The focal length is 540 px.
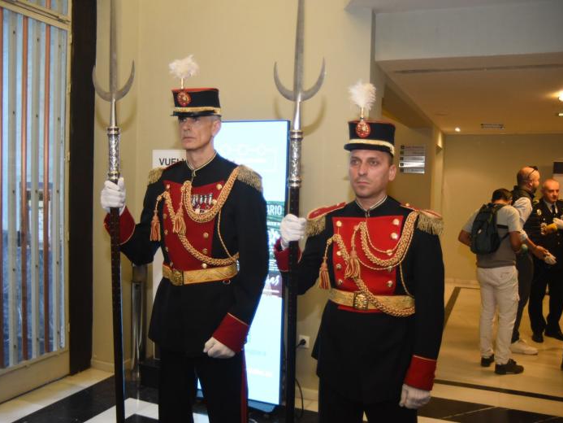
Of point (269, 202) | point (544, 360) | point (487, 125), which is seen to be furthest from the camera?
point (487, 125)

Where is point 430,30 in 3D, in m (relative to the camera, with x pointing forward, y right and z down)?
(3.38, 0.93, -1.14)

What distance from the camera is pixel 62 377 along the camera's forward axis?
379 centimetres

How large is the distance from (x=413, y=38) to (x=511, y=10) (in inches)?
22.9

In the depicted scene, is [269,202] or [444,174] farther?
[444,174]

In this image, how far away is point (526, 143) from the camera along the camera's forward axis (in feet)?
27.2

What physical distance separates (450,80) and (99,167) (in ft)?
9.04

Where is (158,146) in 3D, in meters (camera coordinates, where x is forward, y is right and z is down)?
(3.84, -0.88, -0.46)

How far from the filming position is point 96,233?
391cm

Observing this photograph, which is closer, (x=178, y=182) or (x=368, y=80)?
(x=178, y=182)

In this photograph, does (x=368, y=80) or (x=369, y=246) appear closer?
(x=369, y=246)

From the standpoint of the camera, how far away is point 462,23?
331cm

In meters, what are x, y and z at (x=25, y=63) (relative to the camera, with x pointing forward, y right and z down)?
(3.37, -1.60, -0.92)

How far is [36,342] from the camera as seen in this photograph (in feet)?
11.8

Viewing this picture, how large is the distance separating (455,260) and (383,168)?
7.25 metres

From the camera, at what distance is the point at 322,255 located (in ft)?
6.70

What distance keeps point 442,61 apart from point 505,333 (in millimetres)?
2140

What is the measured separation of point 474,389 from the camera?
390cm

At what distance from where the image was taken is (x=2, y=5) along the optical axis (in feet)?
10.5

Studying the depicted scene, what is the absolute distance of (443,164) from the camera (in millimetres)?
8764

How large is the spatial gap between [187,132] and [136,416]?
204 cm

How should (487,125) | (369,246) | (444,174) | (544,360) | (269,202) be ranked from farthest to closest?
1. (444,174)
2. (487,125)
3. (544,360)
4. (269,202)
5. (369,246)

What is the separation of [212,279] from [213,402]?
449mm
